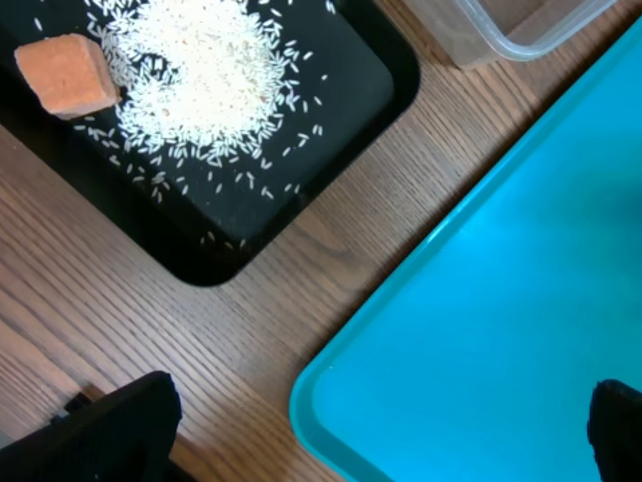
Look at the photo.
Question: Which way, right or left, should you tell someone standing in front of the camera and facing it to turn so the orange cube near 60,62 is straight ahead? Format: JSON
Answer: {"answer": "right"}

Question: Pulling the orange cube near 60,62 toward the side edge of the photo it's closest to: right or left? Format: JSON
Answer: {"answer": "left"}

